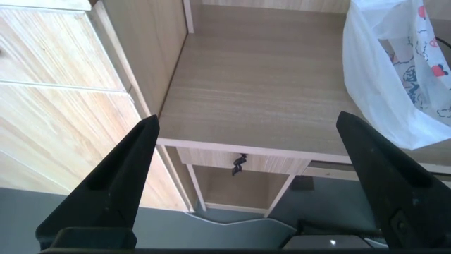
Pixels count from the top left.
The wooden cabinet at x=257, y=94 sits 508 millimetres from the camera.
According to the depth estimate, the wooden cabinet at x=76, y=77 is 339 millimetres from the camera.
